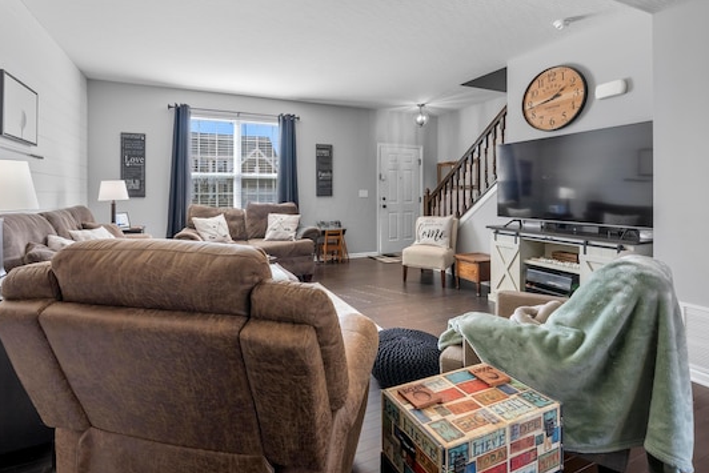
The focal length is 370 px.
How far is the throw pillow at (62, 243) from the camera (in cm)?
246.1
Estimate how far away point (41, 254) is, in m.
1.956
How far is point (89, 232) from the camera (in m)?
3.156
